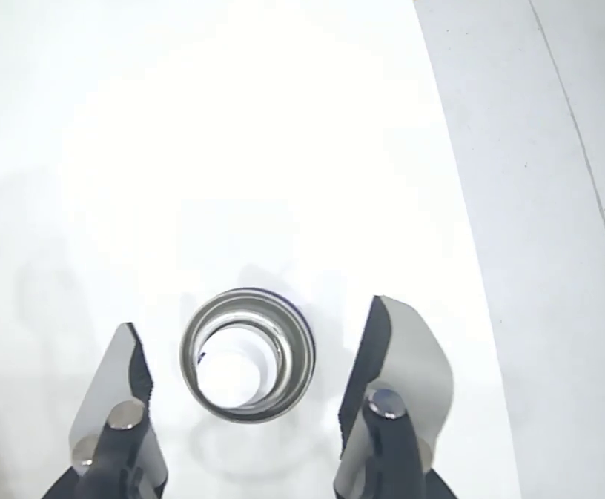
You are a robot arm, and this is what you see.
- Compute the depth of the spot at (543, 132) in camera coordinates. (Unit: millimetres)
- 848 mm.
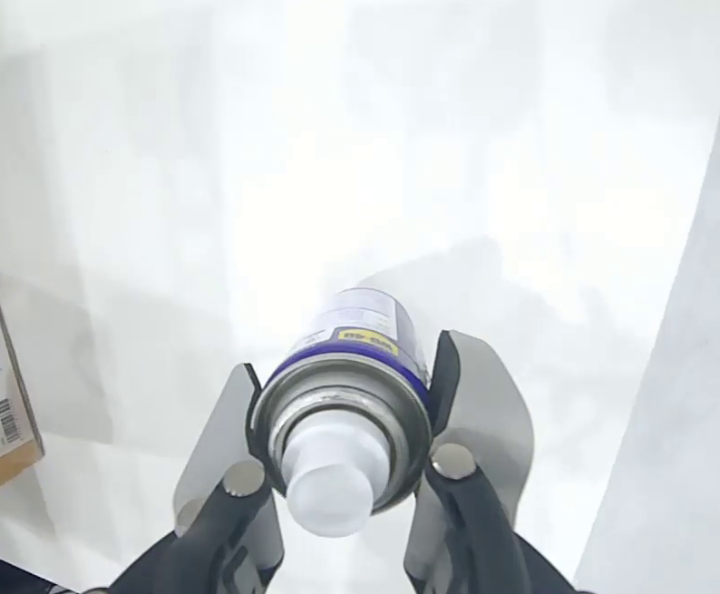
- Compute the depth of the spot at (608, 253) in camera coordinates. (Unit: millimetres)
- 162 mm.
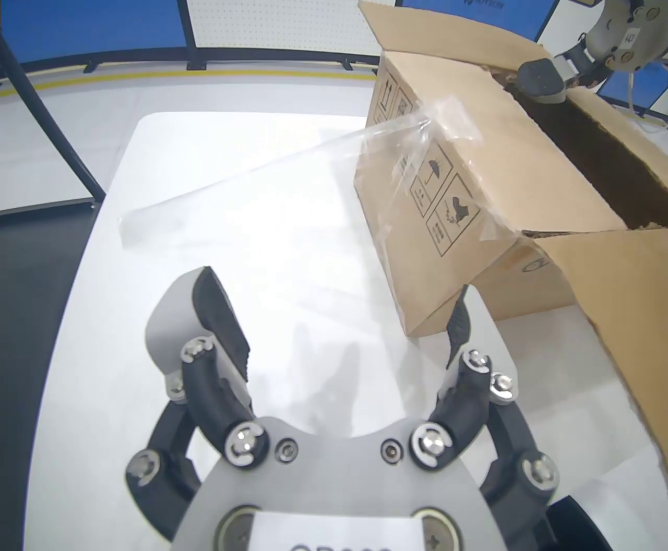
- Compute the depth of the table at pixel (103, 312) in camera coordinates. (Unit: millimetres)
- 227 mm.
